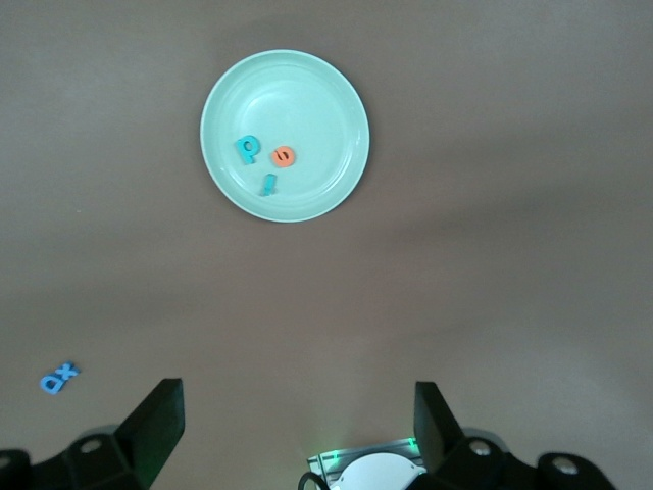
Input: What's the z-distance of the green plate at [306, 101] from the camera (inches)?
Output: 19 inches
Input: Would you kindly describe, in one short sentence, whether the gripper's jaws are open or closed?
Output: The gripper's jaws are open.
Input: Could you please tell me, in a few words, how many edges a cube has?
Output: Twelve edges
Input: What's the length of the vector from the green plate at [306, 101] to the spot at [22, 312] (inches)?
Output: 20 inches
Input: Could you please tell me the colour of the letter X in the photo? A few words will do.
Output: Blue
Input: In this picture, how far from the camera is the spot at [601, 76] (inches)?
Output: 19 inches
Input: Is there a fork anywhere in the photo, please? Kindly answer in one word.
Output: No
